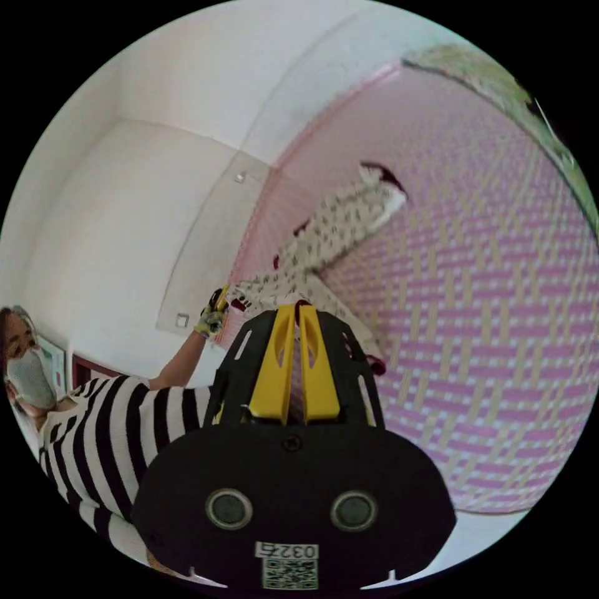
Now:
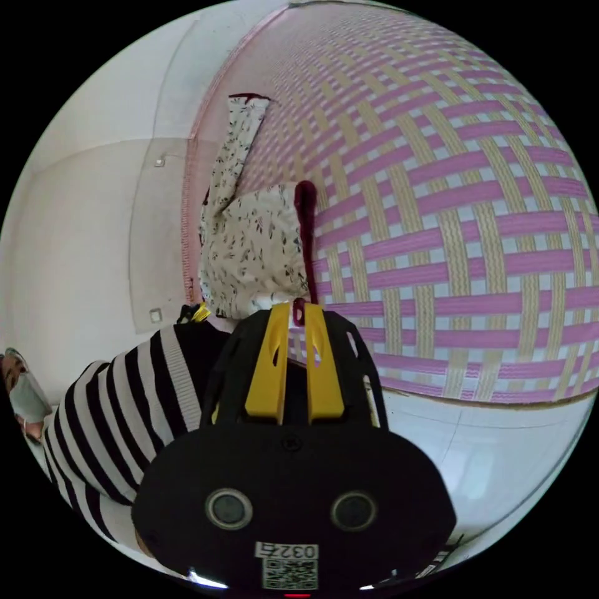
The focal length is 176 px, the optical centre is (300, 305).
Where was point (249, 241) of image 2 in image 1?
hidden
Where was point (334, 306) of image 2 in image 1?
hidden
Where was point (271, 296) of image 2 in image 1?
hidden
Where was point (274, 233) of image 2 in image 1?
hidden
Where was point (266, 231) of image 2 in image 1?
hidden
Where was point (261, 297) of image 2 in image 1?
hidden
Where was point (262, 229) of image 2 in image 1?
hidden
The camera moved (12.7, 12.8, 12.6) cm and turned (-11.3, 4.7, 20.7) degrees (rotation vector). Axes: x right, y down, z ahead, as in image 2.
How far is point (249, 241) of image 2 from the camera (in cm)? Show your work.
In image 1: hidden, so can't triangulate
Depth by eye ~ 30.8 cm
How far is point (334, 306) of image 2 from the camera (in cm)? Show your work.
In image 1: hidden, so can't triangulate
Depth by eye ~ 19.1 cm
